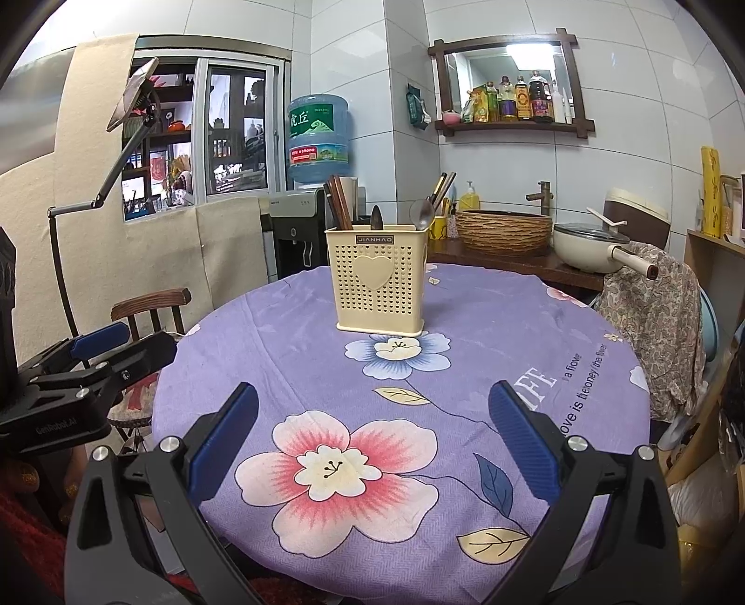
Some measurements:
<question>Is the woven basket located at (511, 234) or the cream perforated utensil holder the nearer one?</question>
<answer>the cream perforated utensil holder</answer>
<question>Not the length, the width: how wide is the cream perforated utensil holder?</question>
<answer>13 cm</answer>
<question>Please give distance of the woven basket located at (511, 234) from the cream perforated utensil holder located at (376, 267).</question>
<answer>67 cm</answer>
